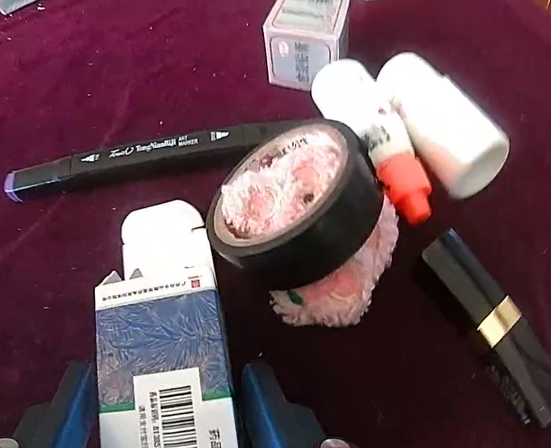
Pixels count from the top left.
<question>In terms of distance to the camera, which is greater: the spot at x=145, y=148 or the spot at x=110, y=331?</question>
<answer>the spot at x=145, y=148</answer>
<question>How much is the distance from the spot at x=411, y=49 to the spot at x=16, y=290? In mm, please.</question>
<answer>roughly 240 mm</answer>
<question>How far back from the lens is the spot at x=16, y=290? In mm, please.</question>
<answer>roughly 143 mm</answer>
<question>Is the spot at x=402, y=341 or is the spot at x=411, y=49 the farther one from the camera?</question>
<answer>the spot at x=411, y=49</answer>
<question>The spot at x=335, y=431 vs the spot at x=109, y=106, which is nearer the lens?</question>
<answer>the spot at x=335, y=431</answer>
